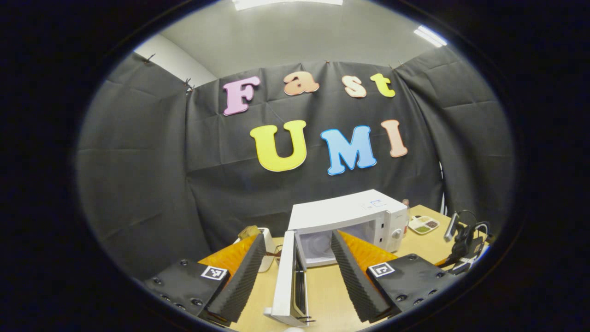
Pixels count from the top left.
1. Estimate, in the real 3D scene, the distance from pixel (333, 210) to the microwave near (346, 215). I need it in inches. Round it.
3
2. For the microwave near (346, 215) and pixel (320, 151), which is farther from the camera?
pixel (320, 151)
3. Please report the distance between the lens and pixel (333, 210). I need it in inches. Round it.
22
